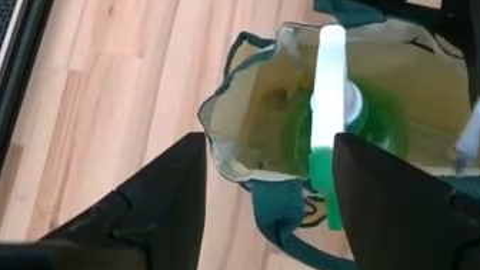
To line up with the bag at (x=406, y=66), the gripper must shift right.
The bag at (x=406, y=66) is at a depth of two hundred fifty millimetres.
